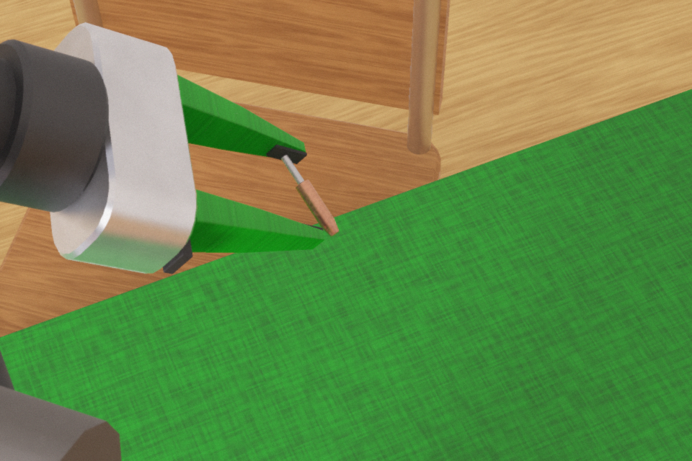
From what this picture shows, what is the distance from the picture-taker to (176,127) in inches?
24.47

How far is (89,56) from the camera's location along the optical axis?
0.616 metres

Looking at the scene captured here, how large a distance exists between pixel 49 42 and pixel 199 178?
868 millimetres

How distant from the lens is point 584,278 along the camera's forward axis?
0.927 metres

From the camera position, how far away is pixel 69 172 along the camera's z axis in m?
0.582

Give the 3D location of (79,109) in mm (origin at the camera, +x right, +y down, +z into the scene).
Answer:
(-117, -53, 578)

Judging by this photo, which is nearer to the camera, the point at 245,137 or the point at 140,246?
the point at 140,246

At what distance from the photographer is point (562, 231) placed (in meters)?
0.951

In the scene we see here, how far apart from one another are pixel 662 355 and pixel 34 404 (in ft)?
1.949

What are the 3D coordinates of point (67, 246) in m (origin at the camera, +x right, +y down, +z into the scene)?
(-0.126, 0.007, 0.600)

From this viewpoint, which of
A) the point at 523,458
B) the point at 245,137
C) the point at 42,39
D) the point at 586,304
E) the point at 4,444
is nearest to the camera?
the point at 4,444

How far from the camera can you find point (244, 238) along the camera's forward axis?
25.58 inches

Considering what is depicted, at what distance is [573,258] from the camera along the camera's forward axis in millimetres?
937

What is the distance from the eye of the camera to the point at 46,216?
4.820ft

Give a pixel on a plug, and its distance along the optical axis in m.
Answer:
(312, 199), 0.699 m

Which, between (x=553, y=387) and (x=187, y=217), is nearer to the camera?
(x=187, y=217)

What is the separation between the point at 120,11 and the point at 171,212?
908 millimetres

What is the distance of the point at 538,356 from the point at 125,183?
15.64 inches
